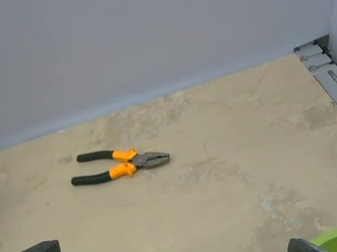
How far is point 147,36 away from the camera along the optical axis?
23.48 inches

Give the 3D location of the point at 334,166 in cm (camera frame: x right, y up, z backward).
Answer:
(20.8, -5.1, -48.3)

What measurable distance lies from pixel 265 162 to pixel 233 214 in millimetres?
87

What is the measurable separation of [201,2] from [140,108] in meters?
0.187

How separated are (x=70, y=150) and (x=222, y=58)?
28.7 cm

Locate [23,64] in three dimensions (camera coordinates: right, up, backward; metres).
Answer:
(-0.213, 0.090, -0.581)

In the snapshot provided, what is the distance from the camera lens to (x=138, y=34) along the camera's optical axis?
59.0 centimetres

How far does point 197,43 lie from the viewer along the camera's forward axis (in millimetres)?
624

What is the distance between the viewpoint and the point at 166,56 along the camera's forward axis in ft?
2.059

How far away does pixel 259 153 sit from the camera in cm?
52.3

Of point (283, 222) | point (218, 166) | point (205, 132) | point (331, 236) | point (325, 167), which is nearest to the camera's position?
point (331, 236)

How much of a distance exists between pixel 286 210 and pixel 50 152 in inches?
14.53

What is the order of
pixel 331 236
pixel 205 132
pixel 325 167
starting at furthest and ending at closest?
pixel 205 132
pixel 325 167
pixel 331 236

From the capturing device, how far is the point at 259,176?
499 millimetres

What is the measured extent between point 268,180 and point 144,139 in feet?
0.652

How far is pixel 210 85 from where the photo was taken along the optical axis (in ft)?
2.109

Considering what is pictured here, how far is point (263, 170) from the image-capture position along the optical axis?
1.654 ft

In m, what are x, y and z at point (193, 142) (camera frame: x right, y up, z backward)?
(0.037, -0.024, -0.564)

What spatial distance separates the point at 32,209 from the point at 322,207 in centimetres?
38.7

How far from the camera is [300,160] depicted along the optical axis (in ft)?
1.646

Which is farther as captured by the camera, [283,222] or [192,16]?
[192,16]

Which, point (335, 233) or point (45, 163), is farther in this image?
point (45, 163)
